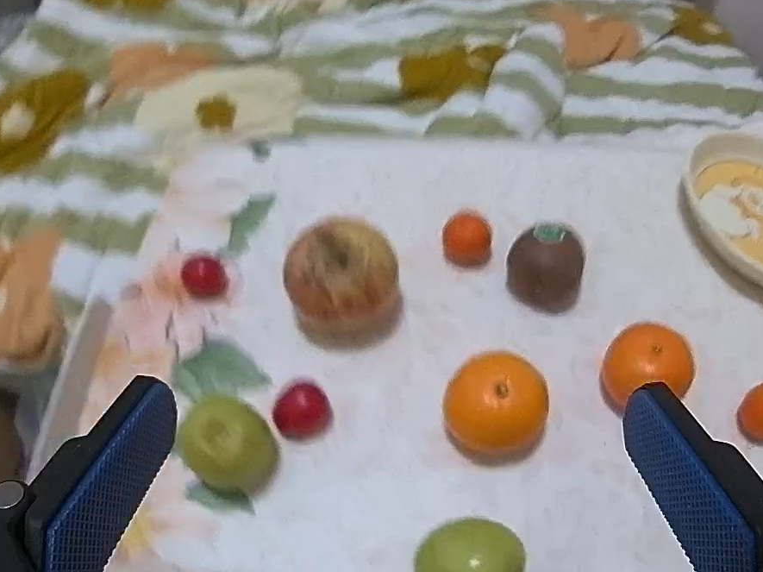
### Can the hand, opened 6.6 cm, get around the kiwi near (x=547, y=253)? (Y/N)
Y

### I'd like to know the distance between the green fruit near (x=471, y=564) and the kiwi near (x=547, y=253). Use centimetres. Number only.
20.2

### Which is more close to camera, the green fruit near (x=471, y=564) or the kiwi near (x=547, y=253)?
green fruit

